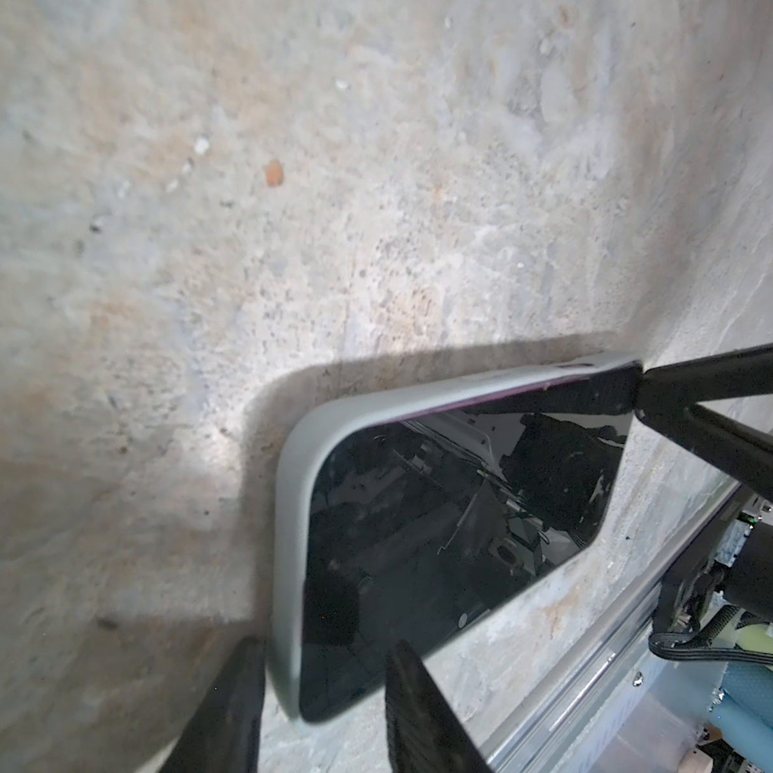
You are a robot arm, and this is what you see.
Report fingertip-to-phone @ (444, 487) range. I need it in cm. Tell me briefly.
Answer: About 4.5 centimeters.
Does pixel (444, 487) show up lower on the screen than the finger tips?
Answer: No.
